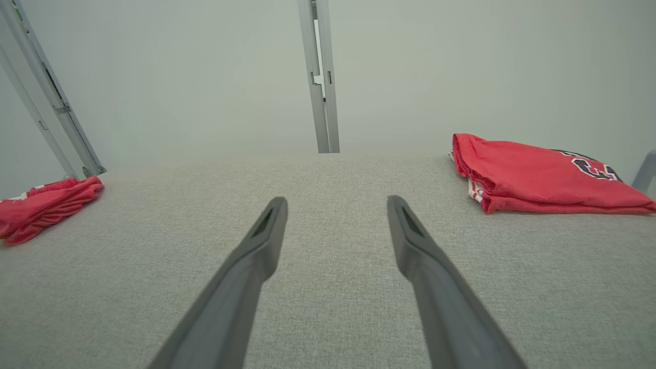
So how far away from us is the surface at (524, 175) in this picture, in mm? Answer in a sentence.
The surface at (524, 175) is at a depth of 327 mm.

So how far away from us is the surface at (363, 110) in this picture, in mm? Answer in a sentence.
The surface at (363, 110) is at a depth of 783 mm.

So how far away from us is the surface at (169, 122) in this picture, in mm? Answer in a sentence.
The surface at (169, 122) is at a depth of 931 mm.

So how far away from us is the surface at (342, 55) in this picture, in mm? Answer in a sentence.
The surface at (342, 55) is at a depth of 716 mm.

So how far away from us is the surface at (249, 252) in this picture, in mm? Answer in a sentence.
The surface at (249, 252) is at a depth of 80 mm.

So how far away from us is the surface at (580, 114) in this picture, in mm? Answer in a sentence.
The surface at (580, 114) is at a depth of 678 mm.

